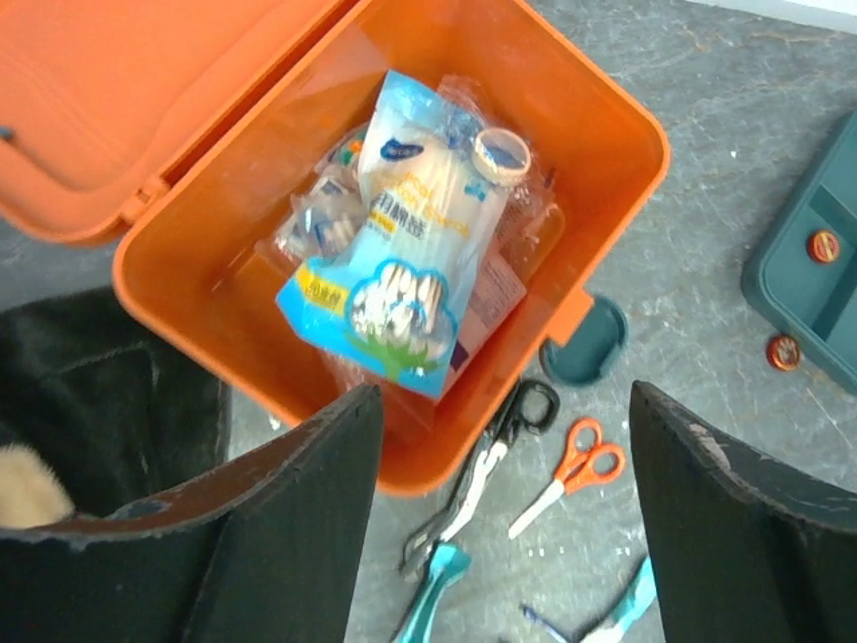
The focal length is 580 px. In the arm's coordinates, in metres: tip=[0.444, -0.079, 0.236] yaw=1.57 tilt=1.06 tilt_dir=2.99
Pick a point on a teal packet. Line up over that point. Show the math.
Teal packet: at (370, 302)
Where the gripper would land: (423, 407)
Offset right in the image ~ -0.032 m
Offset up in the image ~ 0.049 m
Image right, in the arm's axes = (cos(yaw), sin(yaw)) = (cos(1.57), sin(1.57)) = (0.001, 1.000)
Image up, in the arm's axes = (-sin(yaw), cos(yaw)) = (-1.000, 0.001)
Move = offset right * image right + offset up * image up = -0.032 * (0.001, 1.000) + 0.049 * (-1.000, 0.001) = (-0.049, -0.032) m
Target = tip + move = (0.444, -0.079) + (-0.049, -0.032) = (0.395, -0.111) m
Length of the move = sqrt((-0.049)**2 + (-0.032)**2) = 0.059 m
Lined up to begin with (within 0.02 m)? 0.059 >= 0.02, so no
